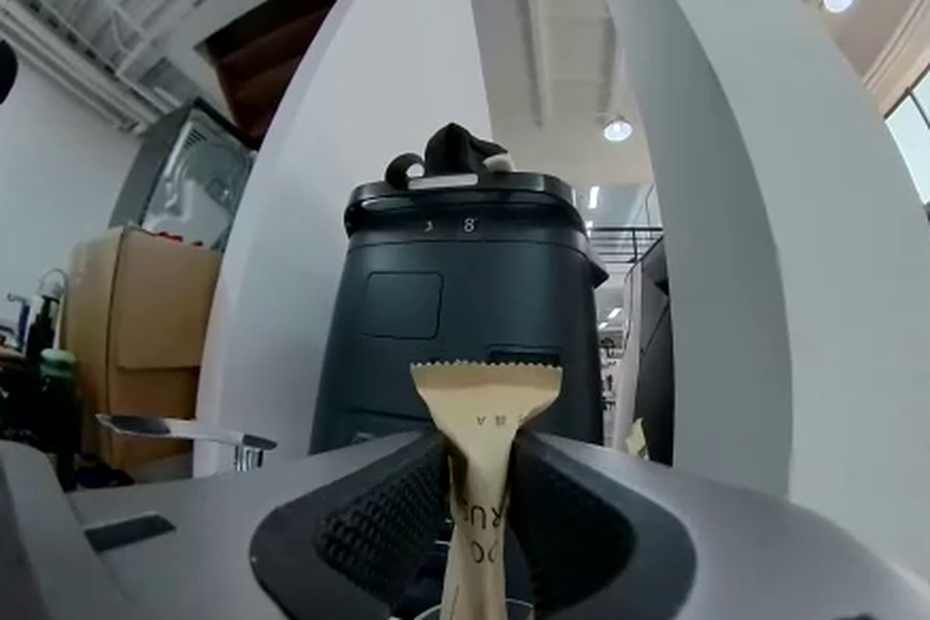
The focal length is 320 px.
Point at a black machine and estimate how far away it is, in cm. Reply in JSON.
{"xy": [466, 264], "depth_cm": 56.1}
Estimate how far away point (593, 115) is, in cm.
565.3
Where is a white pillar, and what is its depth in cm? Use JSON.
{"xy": [725, 102], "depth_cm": 21.2}
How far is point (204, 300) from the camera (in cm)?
56.2
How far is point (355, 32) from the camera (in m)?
0.870
